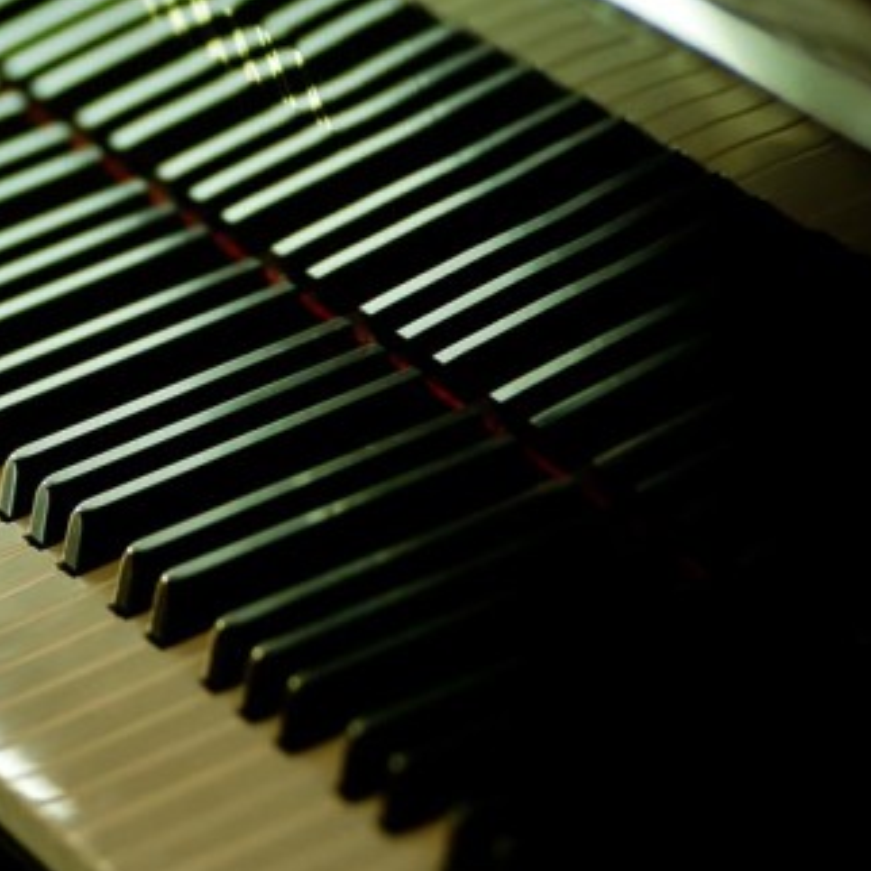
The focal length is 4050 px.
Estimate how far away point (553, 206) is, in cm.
83.9
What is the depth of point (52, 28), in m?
0.973
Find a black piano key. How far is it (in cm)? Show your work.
Pixel: (317, 520)
Edges: (112, 604), (504, 442)
Span in pixels = √((504 - 112)² + (604 - 442)²) = 424 px
Physical span ≈ 8.5 cm
Depth = focal length · physical span / span in pixels = 4050 · 8.5 / 424 = 81.2 cm
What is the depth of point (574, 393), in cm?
80.1
